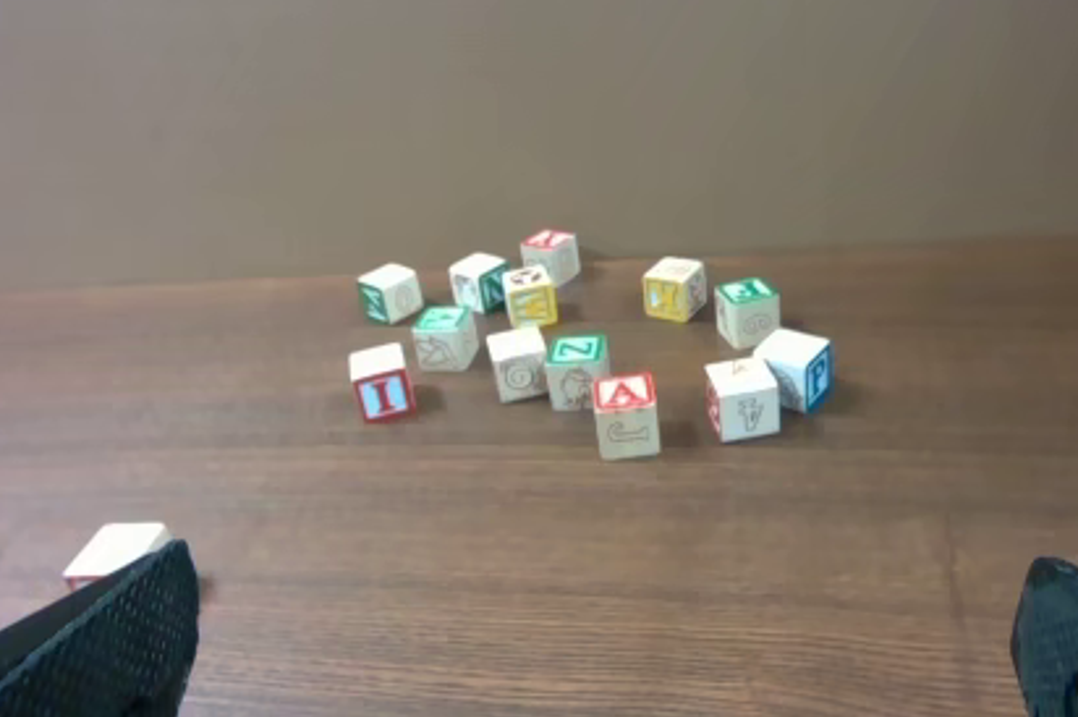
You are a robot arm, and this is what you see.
Q1. If the camera pans left, will the stray cube located at 799,354 drift toward the middle of the frame?
A1. No

Q2. Filling the blank in 'the green-faced cube located at 576,362 is to the ___ of the plain whitish cube located at 747,409', which word makes it true, right or left?
A2. Left

Q3. If something is placed just left of the green-faced cube located at 576,362 in the picture, is it on the side of the green-faced cube located at 576,362 that faces the plain whitish cube located at 747,409?
A3. No

